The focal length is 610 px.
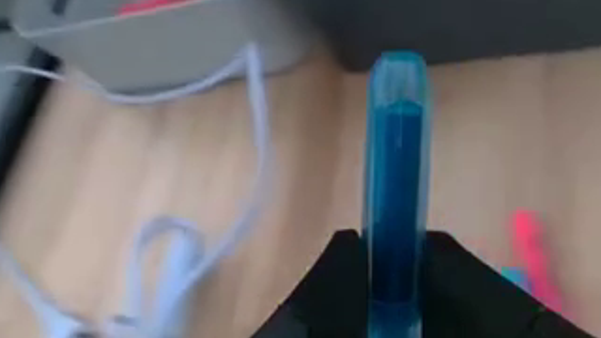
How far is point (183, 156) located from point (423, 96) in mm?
330

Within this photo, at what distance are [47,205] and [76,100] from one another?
9.2 cm

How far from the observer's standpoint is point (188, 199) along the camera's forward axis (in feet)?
1.27

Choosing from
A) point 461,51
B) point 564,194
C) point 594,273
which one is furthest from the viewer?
point 461,51

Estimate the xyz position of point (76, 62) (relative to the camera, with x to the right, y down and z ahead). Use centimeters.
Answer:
(-15.3, -7.3, 42.7)

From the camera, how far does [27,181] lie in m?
0.47

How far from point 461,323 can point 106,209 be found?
0.37 m

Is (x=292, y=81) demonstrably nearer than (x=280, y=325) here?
No

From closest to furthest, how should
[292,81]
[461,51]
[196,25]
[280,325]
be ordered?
[280,325] < [461,51] < [196,25] < [292,81]

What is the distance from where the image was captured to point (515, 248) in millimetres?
282

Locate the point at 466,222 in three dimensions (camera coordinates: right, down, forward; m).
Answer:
(0.083, 0.027, 0.299)

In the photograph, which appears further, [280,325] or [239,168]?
[239,168]

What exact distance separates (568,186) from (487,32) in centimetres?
9.1

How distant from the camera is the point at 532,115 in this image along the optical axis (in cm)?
31.0

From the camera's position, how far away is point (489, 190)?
30.2cm

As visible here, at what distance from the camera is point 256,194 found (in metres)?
0.36

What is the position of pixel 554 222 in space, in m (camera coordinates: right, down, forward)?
(0.120, 0.025, 0.280)

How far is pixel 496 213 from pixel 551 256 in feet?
0.11

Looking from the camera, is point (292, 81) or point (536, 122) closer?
point (536, 122)

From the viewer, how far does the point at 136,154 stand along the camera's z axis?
42.8cm

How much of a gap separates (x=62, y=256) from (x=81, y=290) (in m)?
0.04

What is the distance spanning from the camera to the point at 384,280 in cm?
9.8

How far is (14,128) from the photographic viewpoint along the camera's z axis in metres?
0.49
